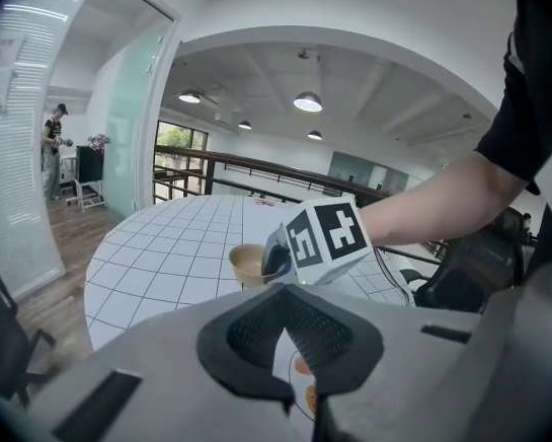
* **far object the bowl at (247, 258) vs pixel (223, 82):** pixel (223, 82)
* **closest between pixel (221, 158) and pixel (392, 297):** pixel (392, 297)
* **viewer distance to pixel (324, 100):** 413.5 centimetres
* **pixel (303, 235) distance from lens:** 15.0 centimetres
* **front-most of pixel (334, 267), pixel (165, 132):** pixel (334, 267)
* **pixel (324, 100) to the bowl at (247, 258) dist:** 587.6 centimetres
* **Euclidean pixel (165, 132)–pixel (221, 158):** 506.3 centimetres
